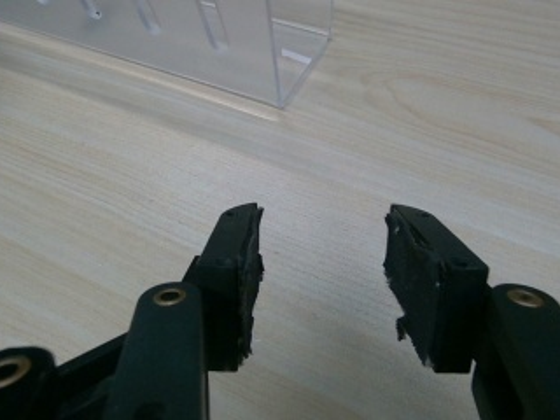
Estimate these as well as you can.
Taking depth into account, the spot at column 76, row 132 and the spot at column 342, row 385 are 172 mm apart.
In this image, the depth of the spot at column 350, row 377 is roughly 127 mm.
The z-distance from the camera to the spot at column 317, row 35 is 215 mm.
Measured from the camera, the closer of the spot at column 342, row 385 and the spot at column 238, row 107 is the spot at column 342, row 385.
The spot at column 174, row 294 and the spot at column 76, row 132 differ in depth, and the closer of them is the spot at column 174, row 294.
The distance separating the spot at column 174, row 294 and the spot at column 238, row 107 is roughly 140 mm.
